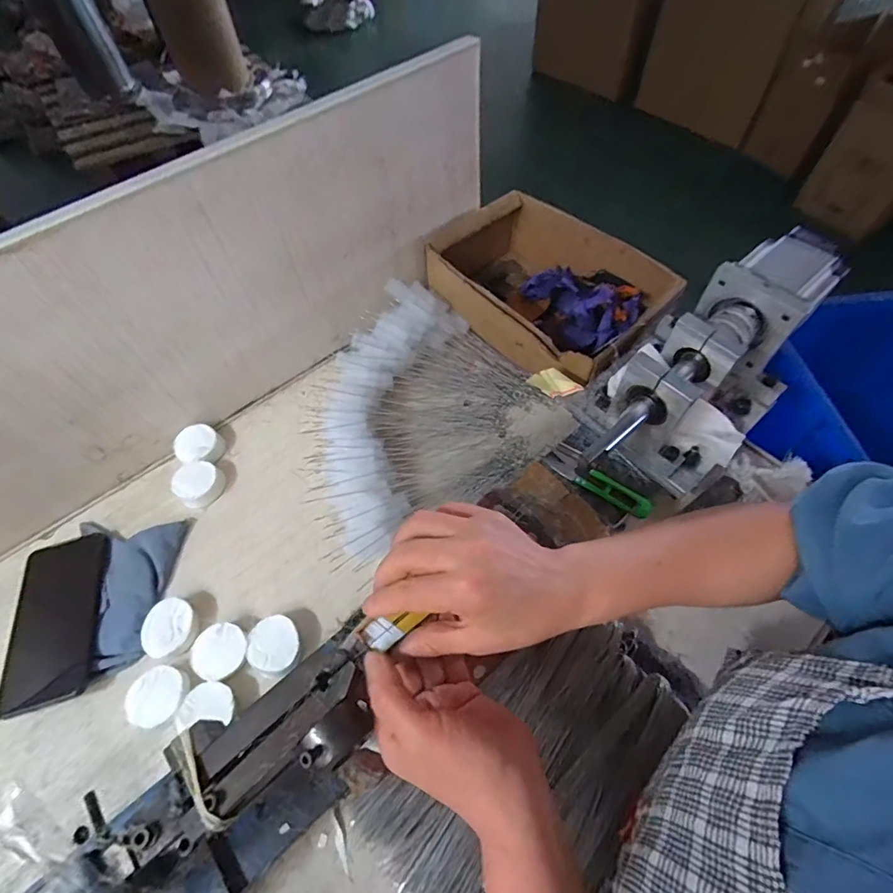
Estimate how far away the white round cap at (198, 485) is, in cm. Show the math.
Edges: (170, 485), (226, 485)
Real size: about 6.2 cm
Size in the image = 226 - 170 = 56 px
Focal length: about 470 px
Depth = focal length * real size / size in the image = 470 * 6.2 / 56 = 52.0 cm
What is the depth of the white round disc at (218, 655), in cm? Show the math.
Edges: (218, 622), (219, 682)
Real size: about 5.4 cm
Size in the image = sqrt((219 - 218)^2 + (682 - 622)^2) = 60 px
Depth = focal length * real size / size in the image = 470 * 5.4 / 60 = 42.3 cm
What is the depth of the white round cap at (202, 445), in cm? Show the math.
Edges: (172, 444), (226, 444)
Real size: about 6.3 cm
Size in the image = 226 - 172 = 54 px
Depth = focal length * real size / size in the image = 470 * 6.3 / 54 = 54.8 cm
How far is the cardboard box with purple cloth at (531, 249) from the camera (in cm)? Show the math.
Edges: (441, 227), (633, 343)
Real size: about 29.5 cm
Size in the image = sqrt((633 - 441)^2 + (343 - 227)^2) = 224 px
Depth = focal length * real size / size in the image = 470 * 29.5 / 224 = 61.9 cm
